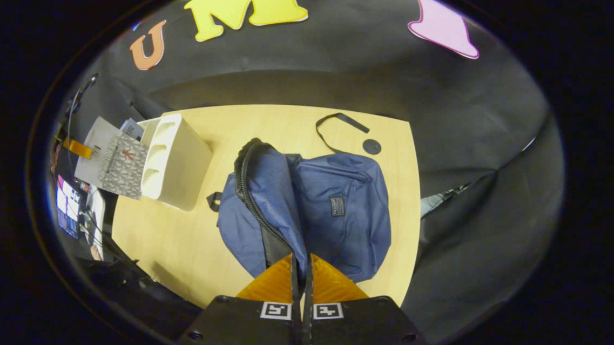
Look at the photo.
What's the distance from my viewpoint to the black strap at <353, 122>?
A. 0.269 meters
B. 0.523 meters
B.
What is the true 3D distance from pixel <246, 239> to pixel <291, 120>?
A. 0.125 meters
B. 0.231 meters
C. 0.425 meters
C.
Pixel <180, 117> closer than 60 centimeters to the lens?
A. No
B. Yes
B.
